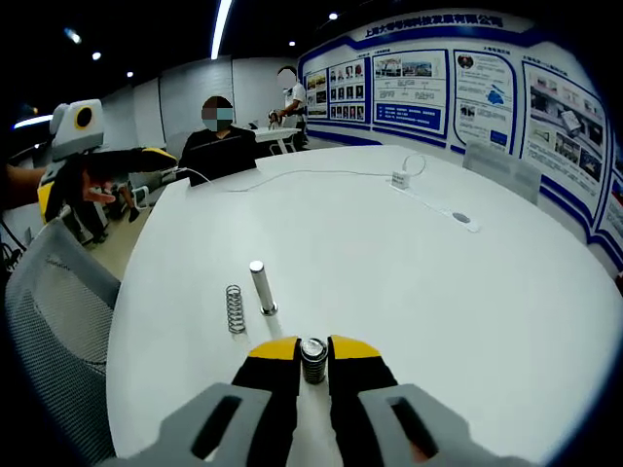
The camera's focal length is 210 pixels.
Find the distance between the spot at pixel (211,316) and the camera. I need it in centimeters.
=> Depth: 17.9 cm.
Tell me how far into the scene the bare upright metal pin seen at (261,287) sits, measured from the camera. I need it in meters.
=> Around 0.164 m.
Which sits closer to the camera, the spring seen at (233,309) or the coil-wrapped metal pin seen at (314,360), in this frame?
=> Looks like the coil-wrapped metal pin.
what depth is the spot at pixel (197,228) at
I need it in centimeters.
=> Estimated at 32.7 cm.
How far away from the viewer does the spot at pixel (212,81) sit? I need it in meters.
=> Looks like 2.991 m.
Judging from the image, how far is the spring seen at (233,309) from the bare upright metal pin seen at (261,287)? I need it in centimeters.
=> Around 5.1 cm, point to point.
